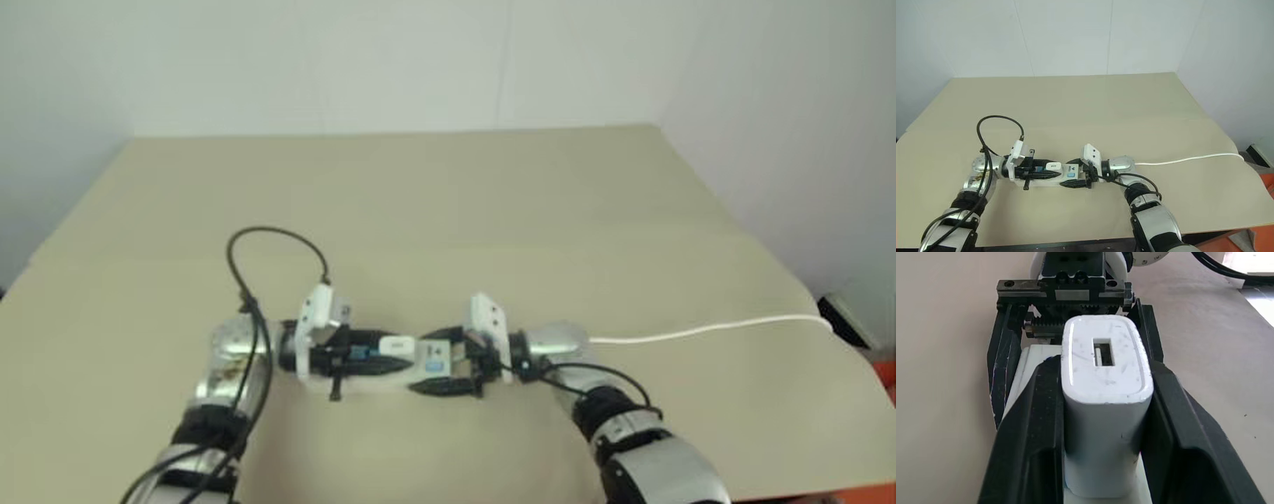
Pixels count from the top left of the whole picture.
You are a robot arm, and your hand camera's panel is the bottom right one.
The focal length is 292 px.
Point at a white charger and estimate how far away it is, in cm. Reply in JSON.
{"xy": [1105, 408], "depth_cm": 6.6}
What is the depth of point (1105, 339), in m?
0.084
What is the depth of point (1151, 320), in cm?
17.1
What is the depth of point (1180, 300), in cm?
27.9
